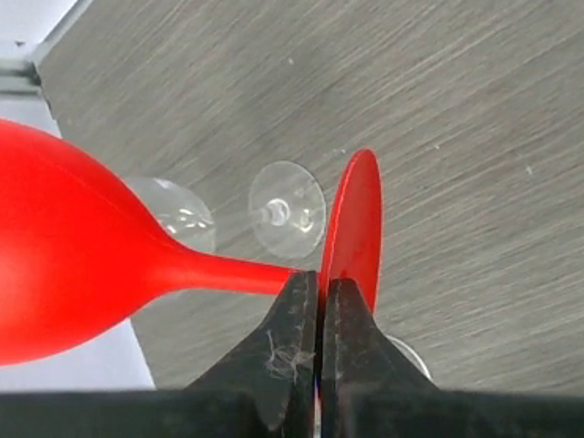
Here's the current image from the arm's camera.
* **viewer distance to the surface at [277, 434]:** 4.2cm
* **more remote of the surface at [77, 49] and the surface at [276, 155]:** the surface at [77, 49]
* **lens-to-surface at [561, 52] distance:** 30.9cm
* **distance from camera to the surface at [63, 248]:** 16.6cm
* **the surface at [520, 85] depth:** 32.4cm
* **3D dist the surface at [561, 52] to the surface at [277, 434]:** 31.7cm
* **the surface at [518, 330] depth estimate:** 34.5cm
